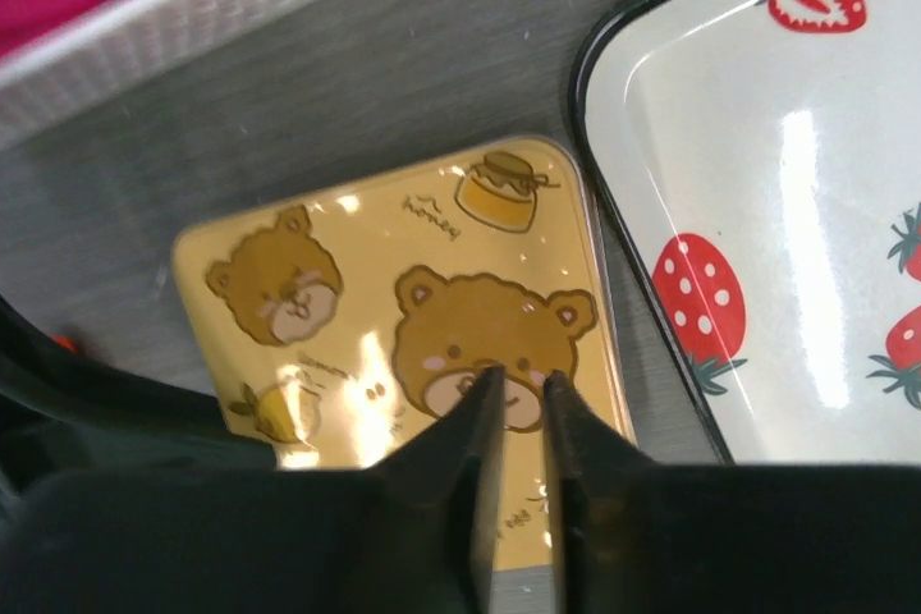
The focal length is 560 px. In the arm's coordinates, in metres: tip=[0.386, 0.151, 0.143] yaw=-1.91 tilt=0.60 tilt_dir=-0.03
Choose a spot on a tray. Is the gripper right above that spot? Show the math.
Tray: at (830, 154)
Where the gripper would land: (559, 307)
Error right in the image ≈ 0.106 m
Error up in the image ≈ 0.057 m
Image right, in the arm's axes = (cos(yaw), sin(yaw)) = (cos(-1.91), sin(-1.91)) = (-0.333, -0.943)
Image up, in the arm's axes = (-sin(yaw), cos(yaw)) = (0.943, -0.333)
Move = error right × image right + error up × image up = 0.106 × (-0.333, -0.943) + 0.057 × (0.943, -0.333) = (0.018, -0.119) m
Goal = tip + move = (0.386, 0.151) + (0.018, -0.119) = (0.404, 0.032) m
Distance to move = √(0.018² + (-0.119)²) = 0.120 m
Lined up (within 0.02 m)? 0.120 ≥ 0.02, so no
